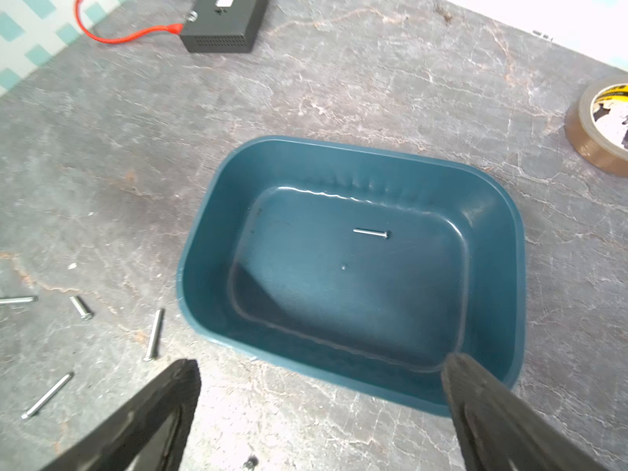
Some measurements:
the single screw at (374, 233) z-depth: 10.4 inches
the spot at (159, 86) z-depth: 15.0 inches
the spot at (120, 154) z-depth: 13.7 inches
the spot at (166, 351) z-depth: 10.2 inches
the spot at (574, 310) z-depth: 8.7 inches
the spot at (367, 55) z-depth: 13.6 inches
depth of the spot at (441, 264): 9.7 inches
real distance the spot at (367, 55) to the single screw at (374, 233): 9.3 inches
